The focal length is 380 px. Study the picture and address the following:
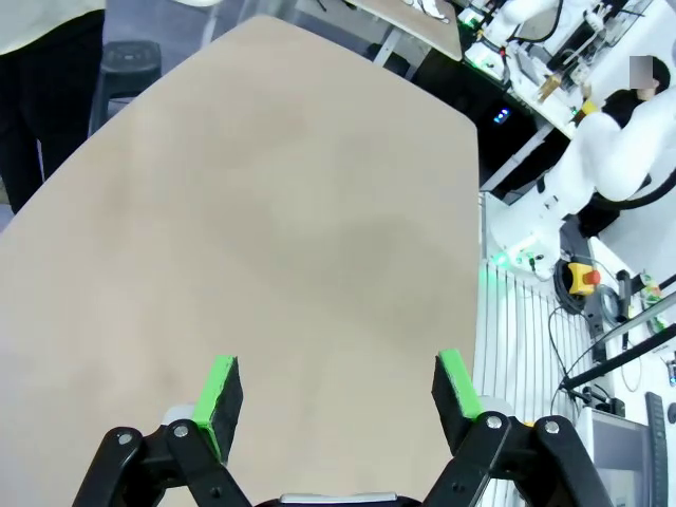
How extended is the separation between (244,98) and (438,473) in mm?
624

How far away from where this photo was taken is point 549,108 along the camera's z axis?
5.049 ft

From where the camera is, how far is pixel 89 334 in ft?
1.044

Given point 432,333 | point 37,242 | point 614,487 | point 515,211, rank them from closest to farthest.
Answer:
point 37,242
point 432,333
point 614,487
point 515,211

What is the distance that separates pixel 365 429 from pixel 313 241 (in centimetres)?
23.6

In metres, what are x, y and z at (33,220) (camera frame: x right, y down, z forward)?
(-0.357, -0.047, 0.350)

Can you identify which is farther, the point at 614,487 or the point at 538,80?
the point at 538,80

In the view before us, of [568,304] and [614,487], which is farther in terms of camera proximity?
[568,304]

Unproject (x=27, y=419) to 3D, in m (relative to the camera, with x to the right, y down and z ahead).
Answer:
(-0.284, 0.147, 0.247)

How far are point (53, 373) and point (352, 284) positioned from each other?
1.152ft

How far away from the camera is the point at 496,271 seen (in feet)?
2.631

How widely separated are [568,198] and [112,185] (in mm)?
821

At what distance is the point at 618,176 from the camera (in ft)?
1.874

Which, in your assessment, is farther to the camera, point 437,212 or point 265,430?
point 437,212

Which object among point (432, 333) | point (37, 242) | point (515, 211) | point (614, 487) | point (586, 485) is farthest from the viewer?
point (515, 211)

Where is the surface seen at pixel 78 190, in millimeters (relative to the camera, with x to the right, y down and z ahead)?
(-319, -86, 396)

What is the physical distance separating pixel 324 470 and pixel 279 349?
133 millimetres

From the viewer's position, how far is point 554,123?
147.7cm

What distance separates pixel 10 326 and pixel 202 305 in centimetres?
21.6

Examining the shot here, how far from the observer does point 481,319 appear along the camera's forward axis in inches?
27.79

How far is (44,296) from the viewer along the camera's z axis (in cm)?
31.6

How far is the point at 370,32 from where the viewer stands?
2950 millimetres

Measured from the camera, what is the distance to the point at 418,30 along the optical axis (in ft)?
4.282
